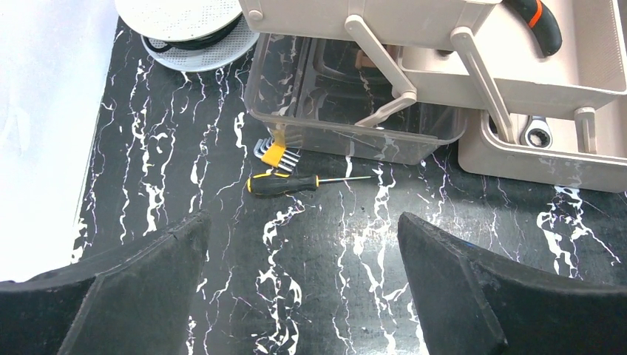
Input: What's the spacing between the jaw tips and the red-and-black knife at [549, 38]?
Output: Roughly 290 millimeters
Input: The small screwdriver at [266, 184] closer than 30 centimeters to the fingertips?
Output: Yep
